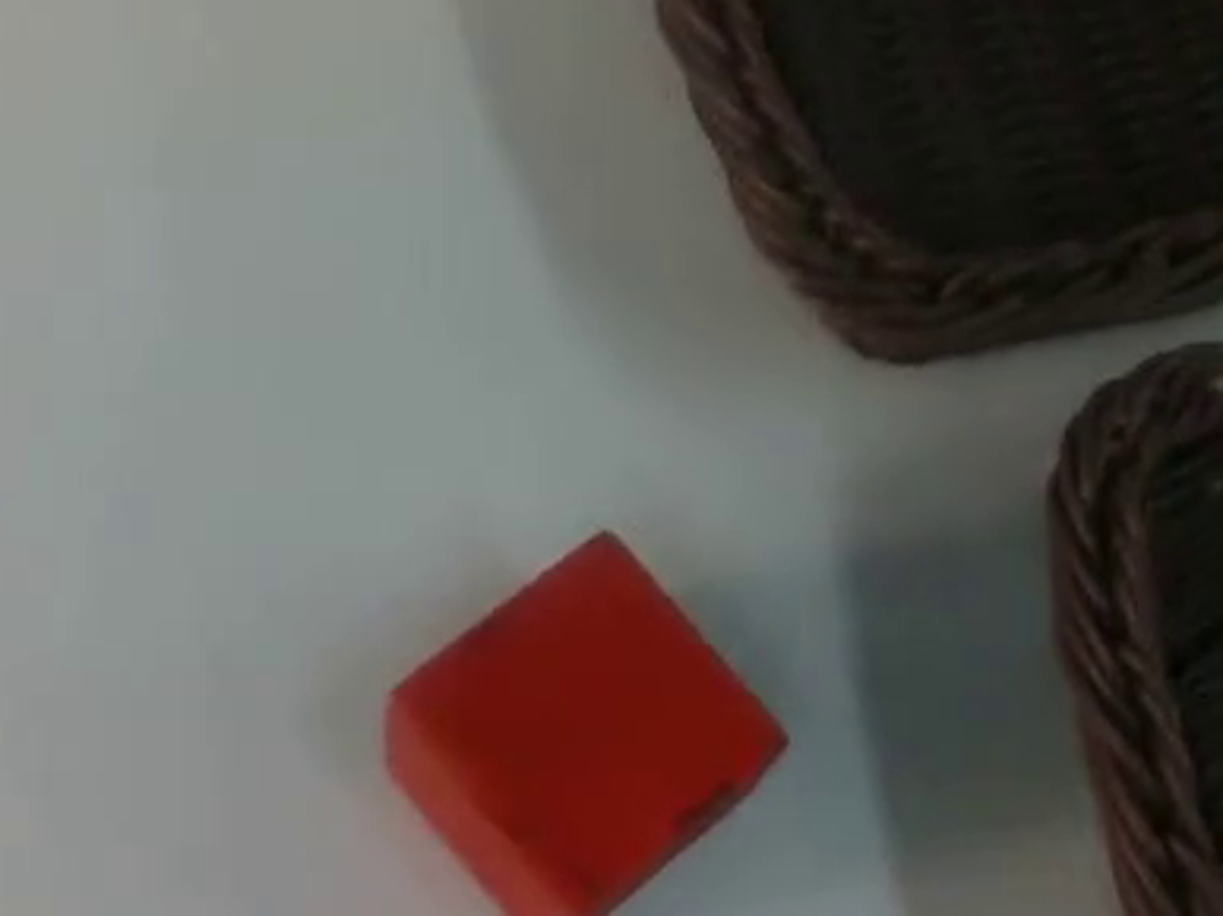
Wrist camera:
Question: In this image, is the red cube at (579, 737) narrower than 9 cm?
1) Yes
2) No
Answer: 1) Yes

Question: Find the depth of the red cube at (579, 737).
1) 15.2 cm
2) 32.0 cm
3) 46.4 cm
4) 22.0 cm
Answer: 2) 32.0 cm

